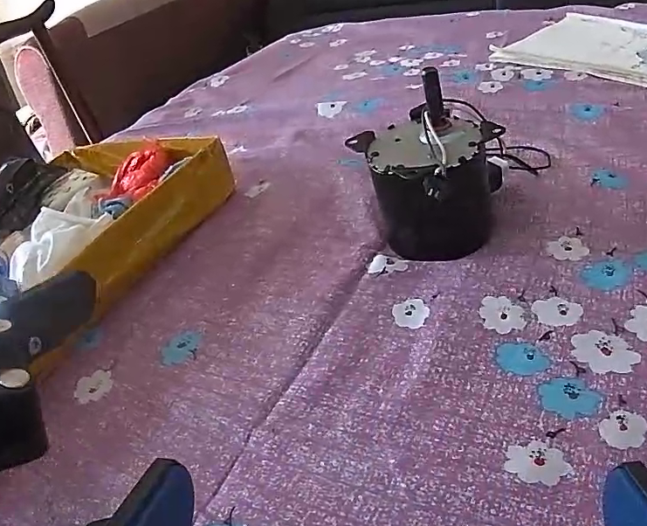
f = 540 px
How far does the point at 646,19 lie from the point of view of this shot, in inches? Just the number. 19.7
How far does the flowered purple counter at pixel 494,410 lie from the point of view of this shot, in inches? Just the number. 7.1
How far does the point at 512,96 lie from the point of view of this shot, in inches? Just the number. 15.8
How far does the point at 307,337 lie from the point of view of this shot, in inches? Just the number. 9.3
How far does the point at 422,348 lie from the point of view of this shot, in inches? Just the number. 8.4
